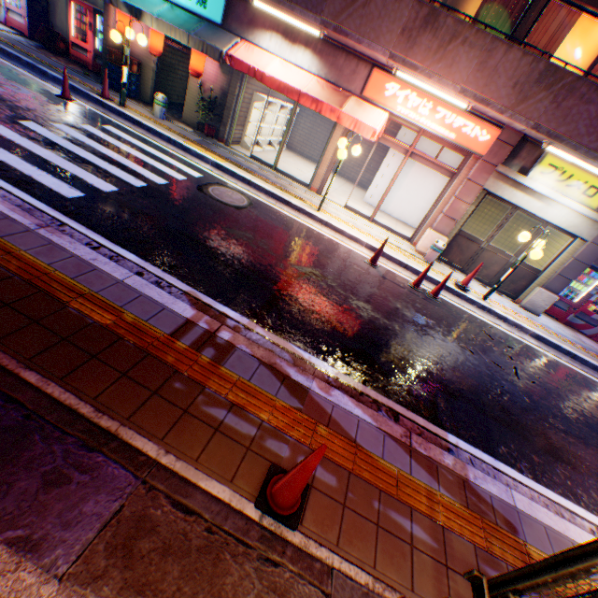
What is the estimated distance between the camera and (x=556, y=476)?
179 inches

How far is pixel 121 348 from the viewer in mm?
3090

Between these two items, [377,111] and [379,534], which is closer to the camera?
[379,534]

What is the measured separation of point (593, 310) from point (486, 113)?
766cm

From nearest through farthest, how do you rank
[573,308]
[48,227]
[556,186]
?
1. [48,227]
2. [556,186]
3. [573,308]

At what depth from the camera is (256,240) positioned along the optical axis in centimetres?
673

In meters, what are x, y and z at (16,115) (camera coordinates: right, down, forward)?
(-6.47, -4.20, 6.85)

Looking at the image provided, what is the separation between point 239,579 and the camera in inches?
77.9

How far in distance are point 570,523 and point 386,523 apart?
8.93 ft

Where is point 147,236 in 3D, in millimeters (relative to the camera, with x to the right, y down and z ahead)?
(-2626, -1075, 5172)

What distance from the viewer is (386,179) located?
506 inches

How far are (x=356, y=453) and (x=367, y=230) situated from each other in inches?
324

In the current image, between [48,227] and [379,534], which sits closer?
[379,534]

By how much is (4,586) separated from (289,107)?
15945 millimetres

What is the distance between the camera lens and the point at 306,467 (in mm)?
2250

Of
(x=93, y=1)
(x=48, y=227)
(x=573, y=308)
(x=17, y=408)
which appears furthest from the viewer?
(x=93, y=1)

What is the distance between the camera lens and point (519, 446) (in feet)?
15.6

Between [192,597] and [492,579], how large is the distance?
1.70m

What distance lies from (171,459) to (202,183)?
735 centimetres

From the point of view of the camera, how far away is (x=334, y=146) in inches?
402

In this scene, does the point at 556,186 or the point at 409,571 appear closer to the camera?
the point at 409,571

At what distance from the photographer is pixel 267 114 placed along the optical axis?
13016 mm

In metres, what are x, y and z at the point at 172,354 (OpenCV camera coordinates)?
(-1.38, 0.61, 3.25)
